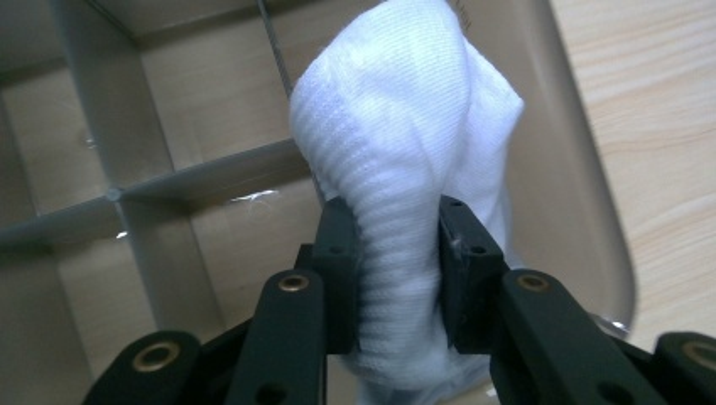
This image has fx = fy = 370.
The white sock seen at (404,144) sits 8 cm from the camera.
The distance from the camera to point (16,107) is 15 cm.
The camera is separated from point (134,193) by 11 cm.
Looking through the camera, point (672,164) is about 18 cm away.
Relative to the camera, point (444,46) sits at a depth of 9 cm.
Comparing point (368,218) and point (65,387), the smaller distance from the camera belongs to point (368,218).
